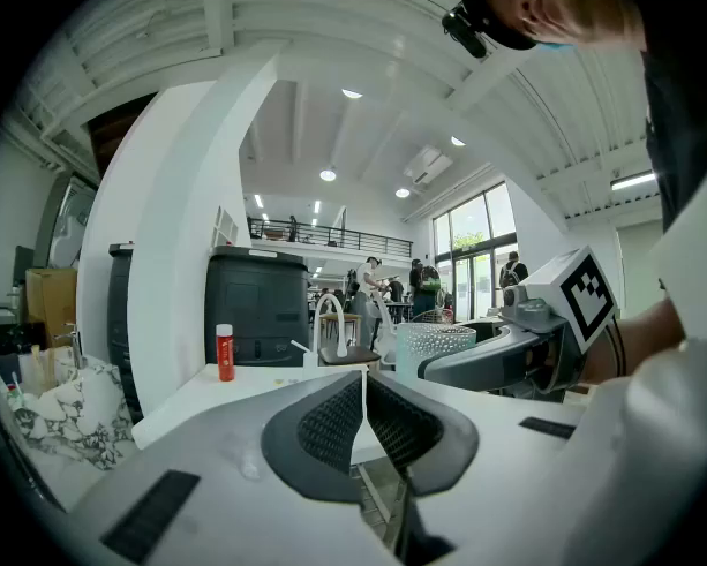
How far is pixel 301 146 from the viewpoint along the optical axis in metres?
4.60

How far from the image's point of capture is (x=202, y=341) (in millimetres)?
600

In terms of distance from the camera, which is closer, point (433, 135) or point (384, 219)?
point (433, 135)

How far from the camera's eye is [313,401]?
67mm

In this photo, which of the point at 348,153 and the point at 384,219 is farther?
the point at 384,219

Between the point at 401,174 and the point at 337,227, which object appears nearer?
the point at 401,174

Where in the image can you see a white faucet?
(340, 344)

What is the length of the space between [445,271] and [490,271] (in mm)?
1863

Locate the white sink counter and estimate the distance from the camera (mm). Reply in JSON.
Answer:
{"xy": [247, 385], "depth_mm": 526}

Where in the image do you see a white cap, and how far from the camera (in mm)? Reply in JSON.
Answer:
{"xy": [224, 332], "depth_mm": 538}

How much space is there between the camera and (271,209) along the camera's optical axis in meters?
5.93

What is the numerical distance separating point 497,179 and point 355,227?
16.498 ft

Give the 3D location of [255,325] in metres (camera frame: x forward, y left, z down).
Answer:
(0.770, 0.475, 0.205)

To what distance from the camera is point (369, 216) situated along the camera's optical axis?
6.69 metres

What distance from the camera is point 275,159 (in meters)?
5.09

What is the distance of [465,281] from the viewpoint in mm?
5484

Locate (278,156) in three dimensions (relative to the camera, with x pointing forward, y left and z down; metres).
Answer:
(4.941, 2.564, -4.312)

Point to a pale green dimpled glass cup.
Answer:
[436,345]

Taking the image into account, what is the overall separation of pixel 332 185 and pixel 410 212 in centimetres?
346.1

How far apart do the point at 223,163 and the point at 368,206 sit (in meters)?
6.62

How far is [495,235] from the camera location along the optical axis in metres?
4.28
